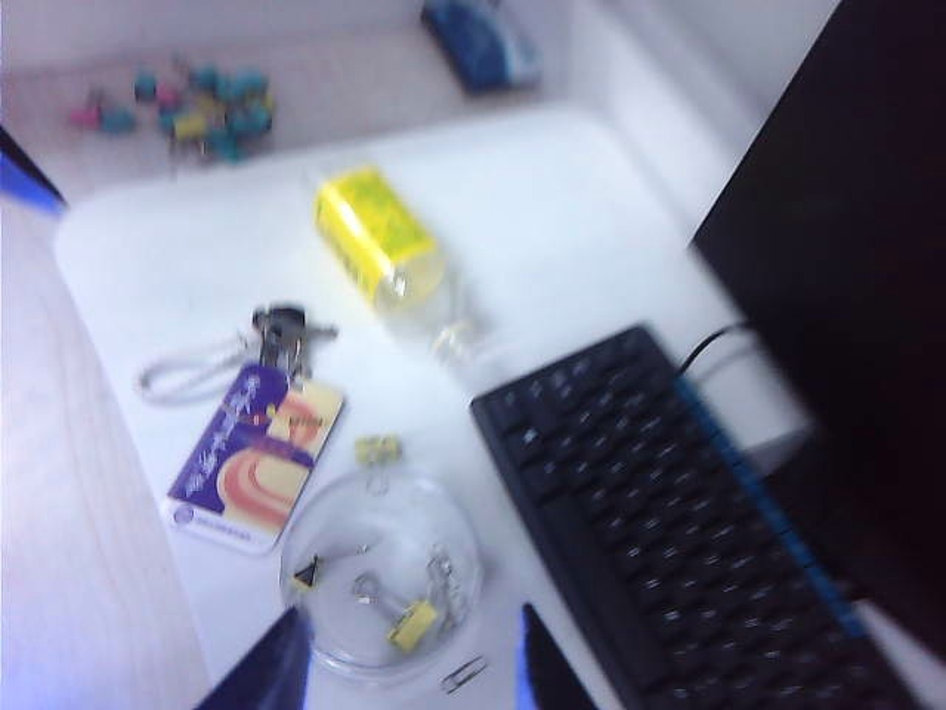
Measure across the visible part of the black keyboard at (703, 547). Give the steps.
Real span ≈ 14.2 cm
Edges: (581, 628), (772, 502)
Span in the image = sqrt((772 - 581)^2 + (628 - 502)^2) = 229 px
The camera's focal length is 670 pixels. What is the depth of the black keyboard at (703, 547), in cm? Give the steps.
Depth = focal length * real span / span in the image = 670 * 14.2 / 229 = 41.5 cm
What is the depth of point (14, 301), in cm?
50.2
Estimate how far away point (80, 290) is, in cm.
45.3
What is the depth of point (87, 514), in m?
0.434
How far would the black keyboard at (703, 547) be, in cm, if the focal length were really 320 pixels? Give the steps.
Depth = focal length * real span / span in the image = 320 * 14.2 / 229 = 19.8 cm
